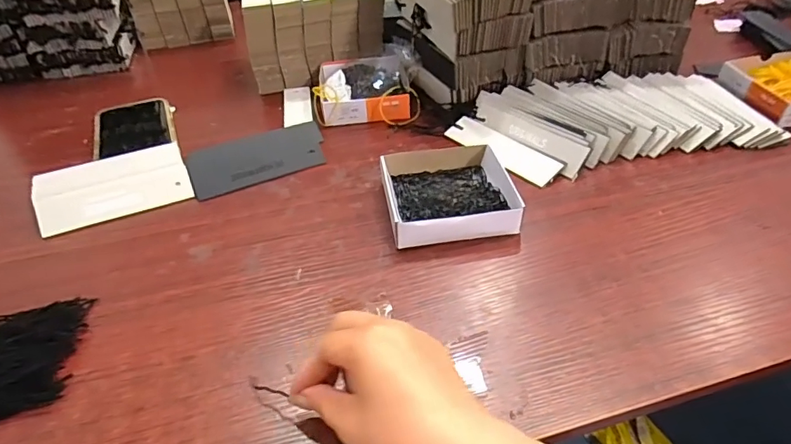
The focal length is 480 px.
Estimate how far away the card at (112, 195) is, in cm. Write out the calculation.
Opposite edges: (34, 209), (186, 167)
Actual size: about 14.1 cm
Size in pixels = sqrt((186 - 34)^2 + (209 - 167)^2) = 158 px
Depth = focal length * actual size / size in pixels = 480 * 14.1 / 158 = 42.8 cm
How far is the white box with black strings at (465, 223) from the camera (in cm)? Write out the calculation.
Opposite edges: (387, 207), (517, 190)
Actual size: about 11.4 cm
Size in pixels = sqrt((517 - 387)^2 + (207 - 190)^2) = 131 px
Depth = focal length * actual size / size in pixels = 480 * 11.4 / 131 = 41.8 cm
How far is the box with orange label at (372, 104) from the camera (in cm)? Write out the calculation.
Opposite edges: (319, 85), (409, 85)
Actual size: about 10.5 cm
Size in pixels = 409 - 319 = 90 px
Depth = focal length * actual size / size in pixels = 480 * 10.5 / 90 = 56.0 cm
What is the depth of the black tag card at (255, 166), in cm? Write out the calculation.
Opposite edges: (189, 178), (321, 139)
Actual size: about 13.9 cm
Size in pixels = sqrt((321 - 189)^2 + (178 - 139)^2) = 138 px
Depth = focal length * actual size / size in pixels = 480 * 13.9 / 138 = 48.3 cm
